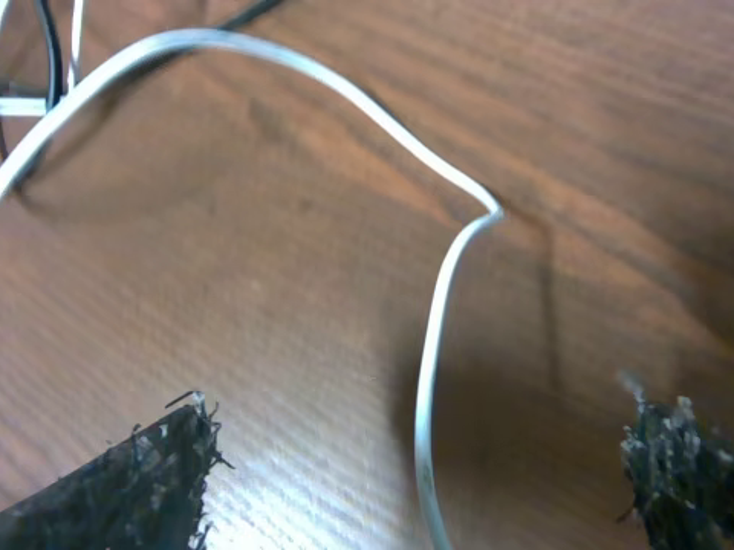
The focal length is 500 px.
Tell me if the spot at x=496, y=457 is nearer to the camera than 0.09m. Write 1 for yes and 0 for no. 0
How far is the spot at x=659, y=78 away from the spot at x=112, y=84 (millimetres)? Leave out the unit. 232
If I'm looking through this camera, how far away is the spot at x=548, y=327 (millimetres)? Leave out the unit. 156
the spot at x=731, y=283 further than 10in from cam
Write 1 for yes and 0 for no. 0
